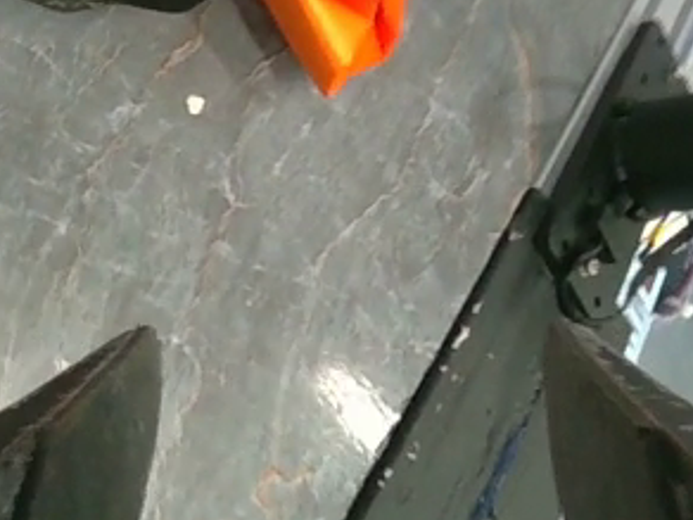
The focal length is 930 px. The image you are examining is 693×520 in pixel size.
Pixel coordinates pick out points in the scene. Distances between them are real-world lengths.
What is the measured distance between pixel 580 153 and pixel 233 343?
9.70 inches

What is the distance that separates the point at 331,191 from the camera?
1.163 feet

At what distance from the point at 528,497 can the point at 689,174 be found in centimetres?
18.1

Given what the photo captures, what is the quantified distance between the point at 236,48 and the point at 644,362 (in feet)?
1.035

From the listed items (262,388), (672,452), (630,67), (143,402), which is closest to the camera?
(672,452)

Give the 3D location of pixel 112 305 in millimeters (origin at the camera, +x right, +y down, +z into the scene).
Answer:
(-71, 13, 283)

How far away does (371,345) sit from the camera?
1.200 ft

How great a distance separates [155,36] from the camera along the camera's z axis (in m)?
0.300

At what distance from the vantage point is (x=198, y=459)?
30.1 centimetres

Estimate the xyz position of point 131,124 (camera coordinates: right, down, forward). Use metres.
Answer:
(-0.067, -0.043, 0.292)

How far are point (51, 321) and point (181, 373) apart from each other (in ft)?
0.160

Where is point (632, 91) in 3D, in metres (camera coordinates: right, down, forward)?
(0.162, -0.096, 0.522)

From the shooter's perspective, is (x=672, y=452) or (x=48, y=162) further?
(x=48, y=162)

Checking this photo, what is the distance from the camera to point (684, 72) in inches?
23.18

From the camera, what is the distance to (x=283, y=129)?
0.339 meters

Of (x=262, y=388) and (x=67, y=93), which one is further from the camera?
(x=262, y=388)

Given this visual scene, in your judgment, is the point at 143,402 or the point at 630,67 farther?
the point at 630,67

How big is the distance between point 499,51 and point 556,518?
226 mm

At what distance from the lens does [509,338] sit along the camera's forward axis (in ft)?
1.408

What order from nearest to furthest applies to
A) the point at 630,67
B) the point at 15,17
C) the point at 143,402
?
the point at 143,402
the point at 15,17
the point at 630,67

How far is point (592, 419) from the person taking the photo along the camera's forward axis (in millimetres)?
119

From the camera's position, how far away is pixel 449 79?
41.5 cm

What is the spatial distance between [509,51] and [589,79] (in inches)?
3.08
